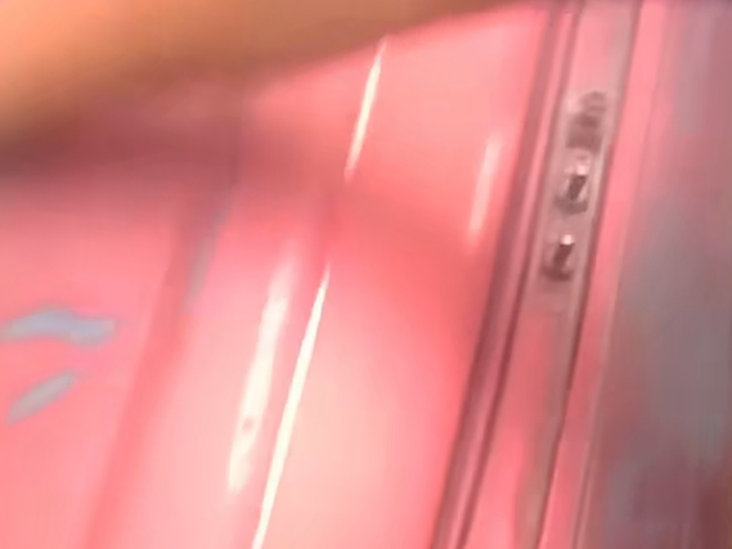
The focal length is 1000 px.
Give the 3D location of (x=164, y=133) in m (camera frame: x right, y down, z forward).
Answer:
(-0.092, -0.063, 0.484)

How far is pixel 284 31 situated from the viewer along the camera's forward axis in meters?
0.391

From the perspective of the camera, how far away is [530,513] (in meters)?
0.500

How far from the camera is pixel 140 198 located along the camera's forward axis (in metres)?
0.485

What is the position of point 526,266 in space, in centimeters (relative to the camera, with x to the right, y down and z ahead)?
(8.2, -0.2, 50.1)

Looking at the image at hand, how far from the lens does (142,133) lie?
48.0 cm

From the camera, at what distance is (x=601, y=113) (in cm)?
52.1

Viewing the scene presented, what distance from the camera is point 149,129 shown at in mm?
481

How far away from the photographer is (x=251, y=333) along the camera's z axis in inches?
19.81

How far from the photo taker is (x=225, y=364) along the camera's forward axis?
0.501 meters

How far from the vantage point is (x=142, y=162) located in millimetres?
484

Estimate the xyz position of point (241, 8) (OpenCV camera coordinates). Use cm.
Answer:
(-4.4, -9.4, 38.2)
